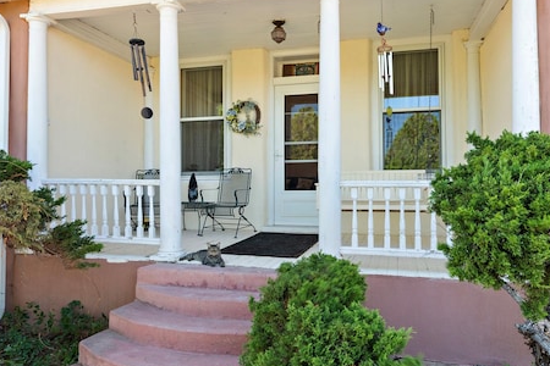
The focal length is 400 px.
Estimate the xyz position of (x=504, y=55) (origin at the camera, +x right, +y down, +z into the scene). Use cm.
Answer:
(222, -124, 380)

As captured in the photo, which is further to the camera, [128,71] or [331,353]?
[128,71]

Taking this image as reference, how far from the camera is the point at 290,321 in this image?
1.63m

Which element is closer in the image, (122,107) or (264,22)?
(264,22)

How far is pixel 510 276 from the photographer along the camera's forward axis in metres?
1.49

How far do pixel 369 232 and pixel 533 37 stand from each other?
6.39 ft

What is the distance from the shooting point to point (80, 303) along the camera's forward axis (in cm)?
378

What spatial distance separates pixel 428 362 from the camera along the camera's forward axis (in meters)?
2.94

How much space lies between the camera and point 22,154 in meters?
4.19

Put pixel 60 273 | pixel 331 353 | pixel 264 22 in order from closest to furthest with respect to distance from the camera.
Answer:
pixel 331 353
pixel 60 273
pixel 264 22

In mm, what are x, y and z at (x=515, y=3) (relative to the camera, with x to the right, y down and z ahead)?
(1840, -1378, 2996)

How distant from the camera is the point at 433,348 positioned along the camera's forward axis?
2946mm

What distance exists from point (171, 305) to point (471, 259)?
2.18 meters

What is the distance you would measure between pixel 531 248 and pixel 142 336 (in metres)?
2.42

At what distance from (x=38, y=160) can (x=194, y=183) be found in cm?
194

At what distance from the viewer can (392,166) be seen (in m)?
5.24

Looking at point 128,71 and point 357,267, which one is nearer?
point 357,267

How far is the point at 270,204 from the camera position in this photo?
18.8 ft

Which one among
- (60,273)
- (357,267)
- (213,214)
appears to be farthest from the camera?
(213,214)

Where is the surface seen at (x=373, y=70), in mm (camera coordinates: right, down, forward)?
(1307, -1491, 5261)

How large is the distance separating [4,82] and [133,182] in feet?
5.41

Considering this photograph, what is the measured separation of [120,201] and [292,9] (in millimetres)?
3281

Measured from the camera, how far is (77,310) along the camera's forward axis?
3754 millimetres
